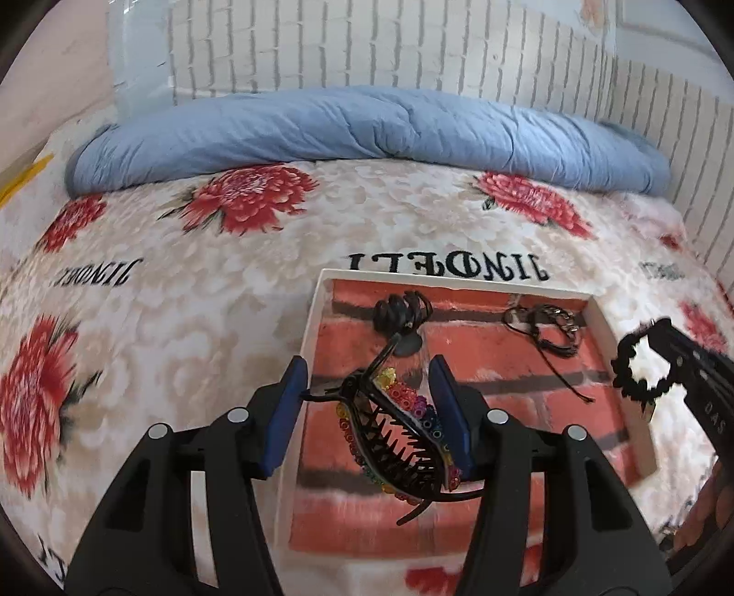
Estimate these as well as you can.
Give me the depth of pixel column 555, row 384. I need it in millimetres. 222 millimetres.
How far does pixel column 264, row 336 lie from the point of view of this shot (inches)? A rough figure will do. 10 inches.
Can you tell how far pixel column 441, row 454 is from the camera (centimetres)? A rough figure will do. 9 centimetres.
